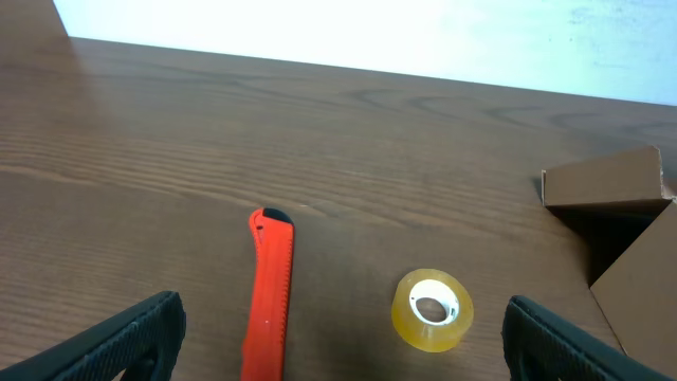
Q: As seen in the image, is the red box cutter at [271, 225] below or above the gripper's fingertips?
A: above
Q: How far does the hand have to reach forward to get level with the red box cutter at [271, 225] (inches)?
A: 7
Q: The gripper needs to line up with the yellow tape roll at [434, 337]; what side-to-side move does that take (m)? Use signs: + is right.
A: 0.06
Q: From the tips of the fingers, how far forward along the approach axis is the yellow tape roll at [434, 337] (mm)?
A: 88
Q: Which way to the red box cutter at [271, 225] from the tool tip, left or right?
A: left
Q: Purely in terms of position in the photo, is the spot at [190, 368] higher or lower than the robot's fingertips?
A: lower
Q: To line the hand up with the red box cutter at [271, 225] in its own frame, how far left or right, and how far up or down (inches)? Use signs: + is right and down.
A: -2, 3
